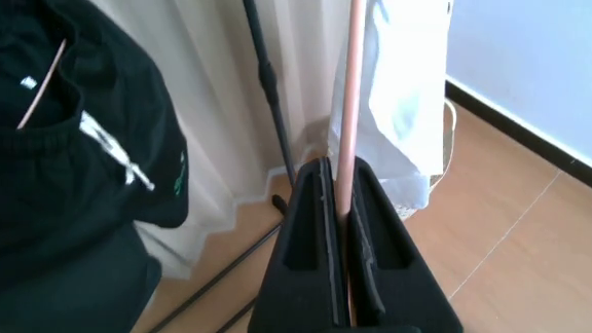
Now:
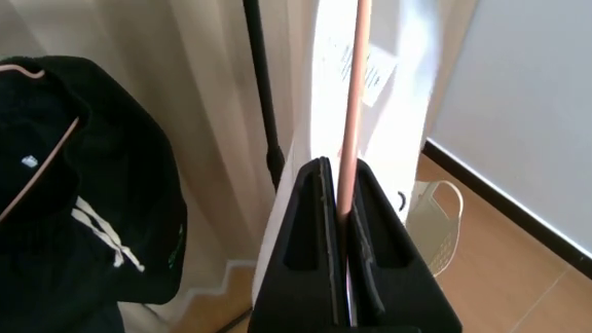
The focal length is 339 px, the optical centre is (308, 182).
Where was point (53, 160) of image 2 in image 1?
[51, 81]
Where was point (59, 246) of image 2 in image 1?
[73, 156]
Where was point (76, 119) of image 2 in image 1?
[64, 40]
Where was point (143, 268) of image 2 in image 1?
[153, 187]
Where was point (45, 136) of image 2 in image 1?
[37, 57]
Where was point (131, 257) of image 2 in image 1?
[140, 175]
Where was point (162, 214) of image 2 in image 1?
[164, 139]
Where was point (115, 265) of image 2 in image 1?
[127, 183]
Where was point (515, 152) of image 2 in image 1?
[507, 63]
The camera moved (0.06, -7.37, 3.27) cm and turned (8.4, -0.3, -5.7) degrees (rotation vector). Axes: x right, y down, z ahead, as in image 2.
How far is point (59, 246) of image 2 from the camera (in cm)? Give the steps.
Same point in image 1: (73, 156)
Lens distortion: small
Corrected for the turn = (73, 156) rotated by (-8.4, 0.3, 5.7) degrees = (78, 183)
Shift in y = 183 - 246 = -63 px
Pixels from centre = 183 - 182 = 1 px
Depth = (focal length * move down - pixels from centre * move ahead) / shift = (339 * (-7.37) - 1 * 3.27) / (-63) = (-2498.43 - 3.27) / (-63) = -2501.7 / (-63) = 39.7 cm
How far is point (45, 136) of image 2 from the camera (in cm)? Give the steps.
Same point in image 1: (37, 57)
Lens distortion: small
Corrected for the turn = (37, 57) rotated by (-8.4, 0.3, 5.7) degrees = (63, 87)
Shift in y = 87 - 136 = -49 px
Pixels from centre = 87 - 182 = -95 px
Depth = (focal length * move down - pixels from centre * move ahead) / shift = (339 * (-7.37) - (-95) * 3.27) / (-49) = (-2498.43 - (-310.65)) / (-49) = -2187.78 / (-49) = 44.6 cm
